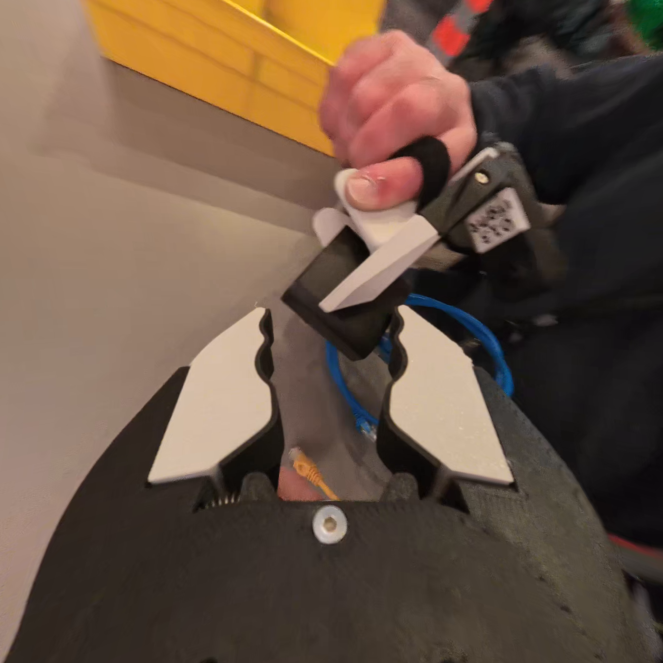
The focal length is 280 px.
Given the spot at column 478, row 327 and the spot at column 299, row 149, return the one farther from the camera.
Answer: The spot at column 299, row 149
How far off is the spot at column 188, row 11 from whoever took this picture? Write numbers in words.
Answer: Two hundred twenty-five millimetres
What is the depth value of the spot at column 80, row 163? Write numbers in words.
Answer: Two hundred thirty-nine millimetres
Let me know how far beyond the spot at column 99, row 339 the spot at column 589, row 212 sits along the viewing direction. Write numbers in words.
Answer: Seventy millimetres
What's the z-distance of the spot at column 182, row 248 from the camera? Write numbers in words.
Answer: Two hundred sixty-two millimetres
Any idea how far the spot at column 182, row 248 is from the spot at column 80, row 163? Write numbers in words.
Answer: One hundred three millimetres
